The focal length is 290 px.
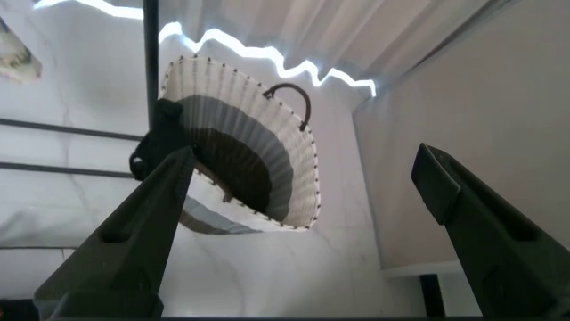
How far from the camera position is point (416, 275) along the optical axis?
1.339 metres

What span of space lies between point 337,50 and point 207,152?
2.221 ft

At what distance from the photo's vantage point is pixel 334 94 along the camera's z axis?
144.1cm

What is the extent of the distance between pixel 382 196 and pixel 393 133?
0.289 m

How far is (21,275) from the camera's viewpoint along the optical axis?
78.5cm

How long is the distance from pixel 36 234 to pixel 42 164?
212mm

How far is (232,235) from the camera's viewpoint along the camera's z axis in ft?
3.442

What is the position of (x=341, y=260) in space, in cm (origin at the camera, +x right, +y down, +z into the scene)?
(25.0, 42.0, 120.8)

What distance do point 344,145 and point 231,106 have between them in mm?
689

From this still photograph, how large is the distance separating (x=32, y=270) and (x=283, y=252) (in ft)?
2.535

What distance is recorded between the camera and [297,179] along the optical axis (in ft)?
2.779

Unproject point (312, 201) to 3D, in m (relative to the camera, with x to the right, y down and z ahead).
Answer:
(0.078, 0.107, 0.750)

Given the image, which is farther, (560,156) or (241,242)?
(241,242)

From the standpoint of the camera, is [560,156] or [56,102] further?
[56,102]

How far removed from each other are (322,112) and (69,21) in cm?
106.7

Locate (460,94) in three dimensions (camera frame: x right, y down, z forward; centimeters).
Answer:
(65.6, -24.0, 104.6)

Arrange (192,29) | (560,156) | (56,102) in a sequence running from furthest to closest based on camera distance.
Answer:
1. (192,29)
2. (56,102)
3. (560,156)

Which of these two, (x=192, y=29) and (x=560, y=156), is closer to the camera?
(x=560, y=156)

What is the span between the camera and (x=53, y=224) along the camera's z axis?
848 mm

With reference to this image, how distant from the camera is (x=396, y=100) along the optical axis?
129.5 cm

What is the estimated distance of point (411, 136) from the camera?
1.208 meters

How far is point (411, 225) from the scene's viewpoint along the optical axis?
1176 millimetres

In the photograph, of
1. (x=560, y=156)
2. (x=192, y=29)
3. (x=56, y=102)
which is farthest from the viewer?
(x=192, y=29)
